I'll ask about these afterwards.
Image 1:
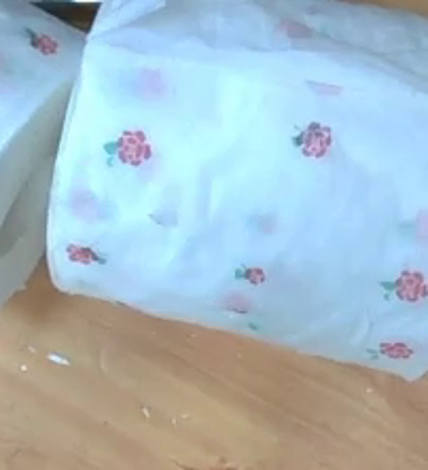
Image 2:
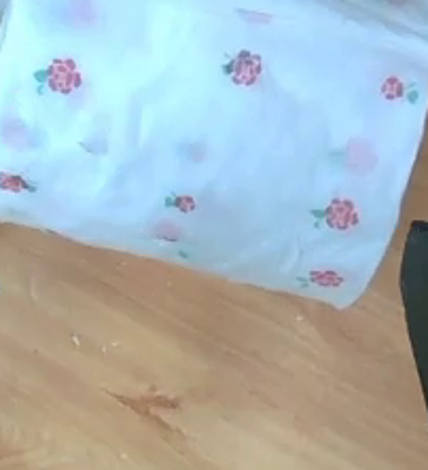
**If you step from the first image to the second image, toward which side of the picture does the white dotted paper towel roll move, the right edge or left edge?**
Left edge.

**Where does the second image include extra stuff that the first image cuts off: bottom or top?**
Bottom.

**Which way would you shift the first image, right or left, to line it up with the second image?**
Left.

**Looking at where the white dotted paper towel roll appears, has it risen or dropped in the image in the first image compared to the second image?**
Dropped.

